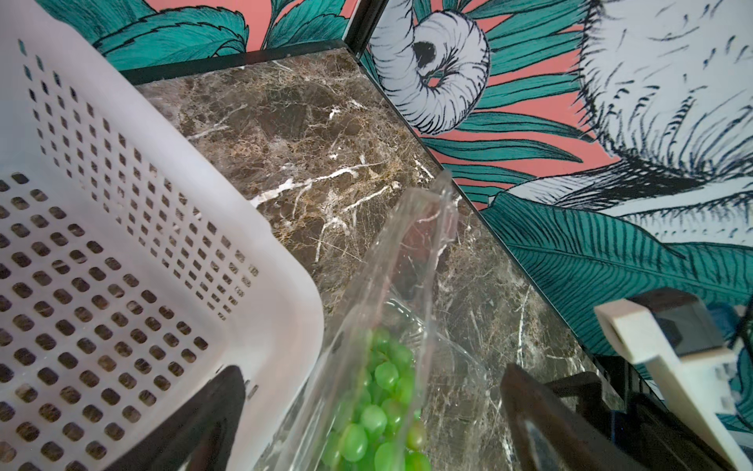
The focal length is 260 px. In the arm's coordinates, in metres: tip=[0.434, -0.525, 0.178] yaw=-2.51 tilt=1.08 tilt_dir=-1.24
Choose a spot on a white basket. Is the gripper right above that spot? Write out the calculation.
White basket: pixel (134, 241)
Where the gripper would land: (279, 387)
Offset right in the image: about -0.119 m
Offset up in the image: about 0.083 m
Image right, in the arm's axes = (cos(yaw), sin(yaw)) = (cos(-2.51), sin(-2.51)) = (-0.807, -0.590)
Image up, in the arm's axes = (-sin(yaw), cos(yaw)) = (0.590, -0.807)
Move = offset right * image right + offset up * image up = -0.119 * (-0.807, -0.590) + 0.083 * (0.590, -0.807) = (0.145, 0.003) m
New position = tip + move = (0.434, -0.525) + (0.145, 0.003) = (0.579, -0.522) m
Distance to move = sqrt(0.145^2 + 0.003^2) = 0.145 m
Lined up (within 0.02 m)? 0.145 >= 0.02, so no
